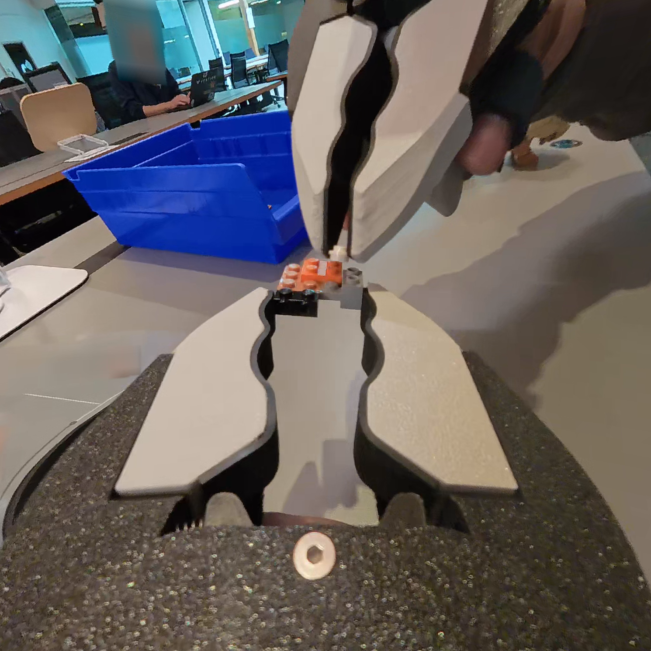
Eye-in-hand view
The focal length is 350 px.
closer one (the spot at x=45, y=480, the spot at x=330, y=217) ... The spot at x=45, y=480.
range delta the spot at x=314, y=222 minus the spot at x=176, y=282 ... -0.244 m.
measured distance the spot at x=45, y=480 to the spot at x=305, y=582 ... 0.051 m.
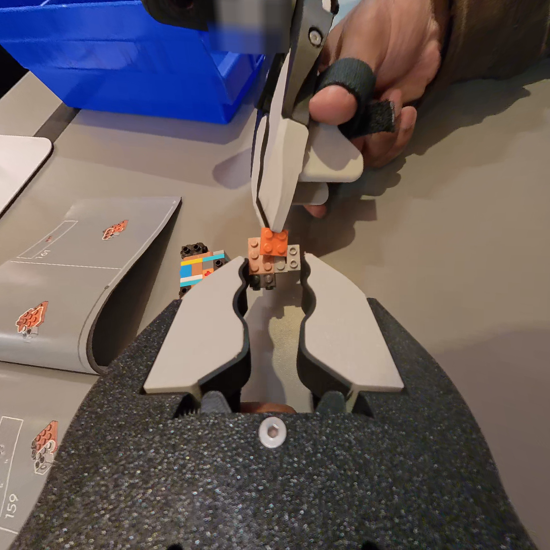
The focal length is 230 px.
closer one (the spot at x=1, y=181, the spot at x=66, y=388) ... The spot at x=66, y=388.
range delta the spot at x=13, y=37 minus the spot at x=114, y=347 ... 0.065 m.
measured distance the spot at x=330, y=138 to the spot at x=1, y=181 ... 0.403 m.
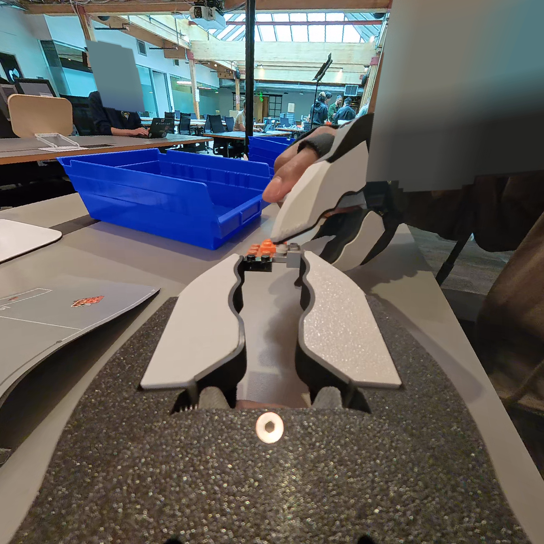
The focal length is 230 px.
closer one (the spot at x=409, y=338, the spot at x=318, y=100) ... The spot at x=409, y=338.
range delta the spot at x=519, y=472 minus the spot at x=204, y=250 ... -0.212 m.
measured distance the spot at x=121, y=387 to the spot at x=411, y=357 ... 0.083 m.
